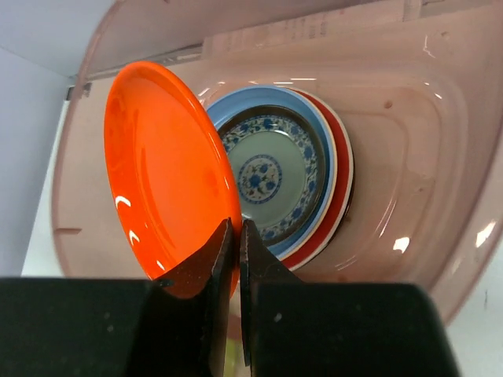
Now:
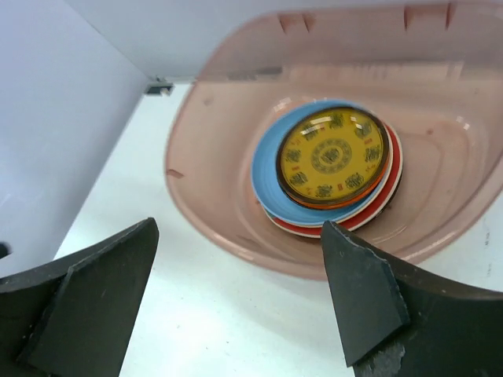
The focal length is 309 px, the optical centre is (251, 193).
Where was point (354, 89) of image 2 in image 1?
[287, 57]
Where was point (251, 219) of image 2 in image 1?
hidden
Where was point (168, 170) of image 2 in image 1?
[57, 230]
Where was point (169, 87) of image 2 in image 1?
[88, 87]
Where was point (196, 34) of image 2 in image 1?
[84, 20]
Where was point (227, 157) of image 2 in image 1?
hidden
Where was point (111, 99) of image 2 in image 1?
[27, 115]
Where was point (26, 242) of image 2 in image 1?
out of view
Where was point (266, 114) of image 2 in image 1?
hidden
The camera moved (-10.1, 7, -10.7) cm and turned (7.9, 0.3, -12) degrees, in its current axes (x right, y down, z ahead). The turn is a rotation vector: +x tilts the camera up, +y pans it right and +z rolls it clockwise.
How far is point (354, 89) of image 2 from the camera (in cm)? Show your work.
Match in image 1: (287, 57)
Lens distortion: small
With the camera's turn undone = (287, 57) rotated by (-7.9, -0.3, 12) degrees = (306, 115)
Parallax in x = 306 - 354 = -48 px
Pixels from centre = 306 - 251 = 55 px
Depth = (focal length * move right - pixels from centre * move ahead) / parallax = (309 * (-10.1) - 55 * (-10.7)) / (-48) = (-3120.9 - (-588.5)) / (-48) = -2532.4 / (-48) = 52.8 cm
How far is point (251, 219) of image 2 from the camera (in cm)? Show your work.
Match in image 1: hidden, so can't triangulate
Depth ≈ 51.6 cm
